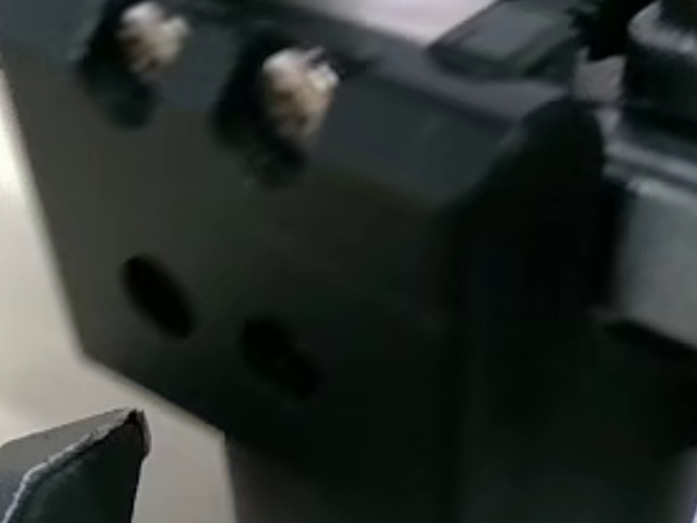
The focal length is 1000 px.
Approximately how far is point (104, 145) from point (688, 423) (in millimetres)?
43

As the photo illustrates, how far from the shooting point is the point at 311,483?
6.7cm

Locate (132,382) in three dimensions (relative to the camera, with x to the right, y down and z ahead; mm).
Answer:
(-15, 9, 71)

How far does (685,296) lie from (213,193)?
0.090 ft

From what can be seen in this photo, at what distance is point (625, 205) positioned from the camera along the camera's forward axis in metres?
0.055

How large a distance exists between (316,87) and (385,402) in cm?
1.8

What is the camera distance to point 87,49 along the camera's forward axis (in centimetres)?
6.0

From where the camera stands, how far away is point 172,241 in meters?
0.062

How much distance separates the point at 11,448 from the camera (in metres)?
0.081

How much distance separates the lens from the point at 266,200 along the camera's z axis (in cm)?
5.5

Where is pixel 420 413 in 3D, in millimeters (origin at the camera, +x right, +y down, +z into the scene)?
(4, 9, 57)

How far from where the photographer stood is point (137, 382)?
7.1 centimetres

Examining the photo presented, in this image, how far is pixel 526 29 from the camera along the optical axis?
56 millimetres

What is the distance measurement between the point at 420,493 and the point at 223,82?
28 millimetres

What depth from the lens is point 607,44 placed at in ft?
0.225

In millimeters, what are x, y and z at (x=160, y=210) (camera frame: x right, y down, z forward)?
(-11, -3, 61)
